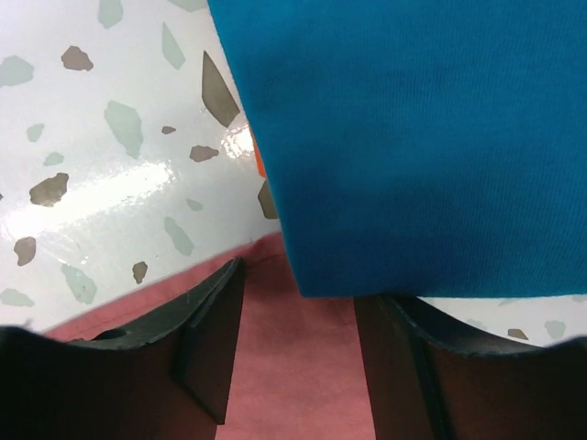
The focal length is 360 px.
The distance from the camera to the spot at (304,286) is 12.1 cm.
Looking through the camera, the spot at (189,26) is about 12.9 cm away.
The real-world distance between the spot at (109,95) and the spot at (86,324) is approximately 9.8 cm.
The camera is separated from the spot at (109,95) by 13.5 cm.
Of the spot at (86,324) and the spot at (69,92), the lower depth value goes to the spot at (69,92).
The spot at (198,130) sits 13.8 cm from the camera.
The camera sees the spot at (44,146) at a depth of 13.9 cm.
